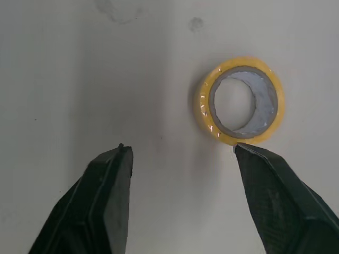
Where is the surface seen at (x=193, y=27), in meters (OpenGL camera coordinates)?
(0.013, 0.055, -0.112)

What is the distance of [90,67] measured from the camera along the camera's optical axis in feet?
0.351

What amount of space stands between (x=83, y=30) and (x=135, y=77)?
36 mm

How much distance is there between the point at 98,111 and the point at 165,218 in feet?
0.221

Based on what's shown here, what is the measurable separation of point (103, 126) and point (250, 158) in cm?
7.4

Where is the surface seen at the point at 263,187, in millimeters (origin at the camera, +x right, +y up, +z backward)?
(33, -21, -73)

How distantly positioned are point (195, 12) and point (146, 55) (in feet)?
0.117

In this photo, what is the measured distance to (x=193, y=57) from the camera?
0.369 ft

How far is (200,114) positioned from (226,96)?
0.025 meters

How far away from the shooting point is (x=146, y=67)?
110 millimetres

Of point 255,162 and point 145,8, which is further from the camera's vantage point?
point 145,8

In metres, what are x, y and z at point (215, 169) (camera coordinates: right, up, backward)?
(0.026, -0.023, -0.117)

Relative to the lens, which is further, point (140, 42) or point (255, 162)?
point (140, 42)

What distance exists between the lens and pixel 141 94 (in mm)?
111

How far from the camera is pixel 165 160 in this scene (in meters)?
0.114

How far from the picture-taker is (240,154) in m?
0.102

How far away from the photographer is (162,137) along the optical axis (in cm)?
11.3

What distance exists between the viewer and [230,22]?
113 mm

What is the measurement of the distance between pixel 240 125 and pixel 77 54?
95 mm

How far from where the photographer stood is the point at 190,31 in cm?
11.2

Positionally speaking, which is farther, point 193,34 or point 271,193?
point 193,34
